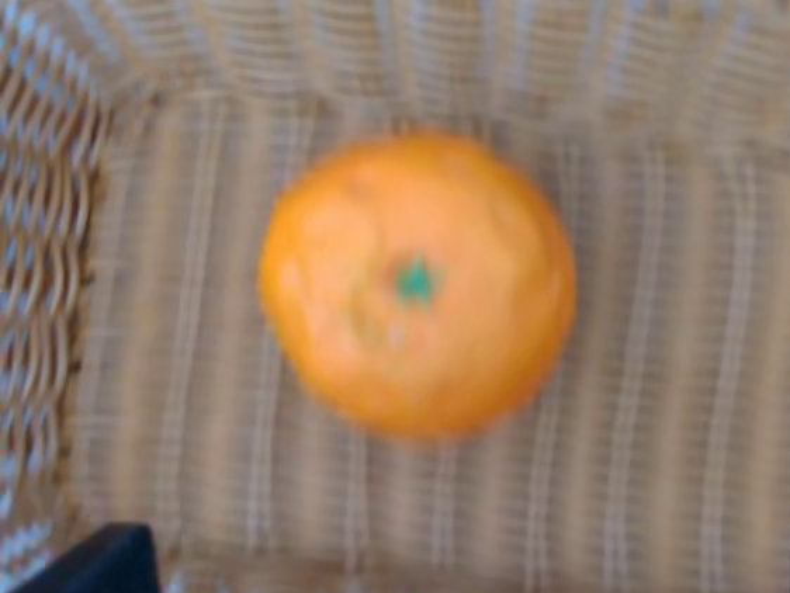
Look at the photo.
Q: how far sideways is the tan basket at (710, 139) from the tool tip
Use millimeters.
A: right: 73 mm
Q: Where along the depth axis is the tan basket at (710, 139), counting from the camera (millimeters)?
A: 252 mm
